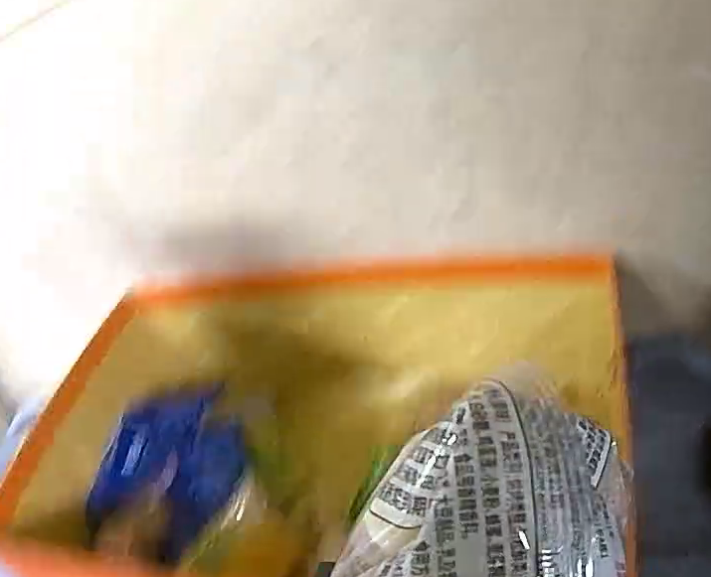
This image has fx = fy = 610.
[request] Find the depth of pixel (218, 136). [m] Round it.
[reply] 0.34 m
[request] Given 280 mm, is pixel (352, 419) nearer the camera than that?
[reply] no
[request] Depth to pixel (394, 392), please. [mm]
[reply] 406 mm
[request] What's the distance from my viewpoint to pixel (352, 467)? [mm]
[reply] 374 mm
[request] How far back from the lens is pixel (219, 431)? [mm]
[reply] 371 mm
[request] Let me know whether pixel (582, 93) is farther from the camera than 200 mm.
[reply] yes
